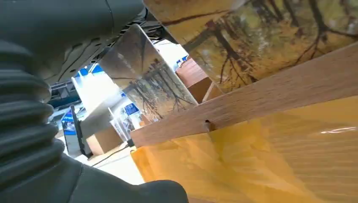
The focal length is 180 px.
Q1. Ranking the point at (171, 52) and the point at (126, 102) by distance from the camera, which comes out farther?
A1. the point at (126, 102)

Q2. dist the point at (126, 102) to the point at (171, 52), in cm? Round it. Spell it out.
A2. fifty centimetres

